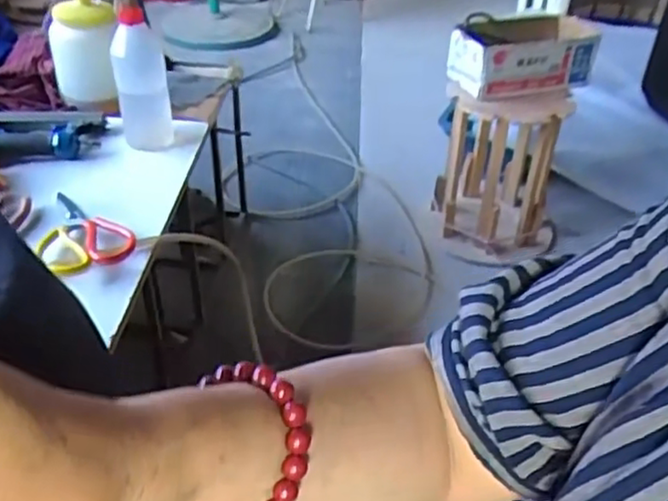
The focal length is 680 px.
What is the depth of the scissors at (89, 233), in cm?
78.8
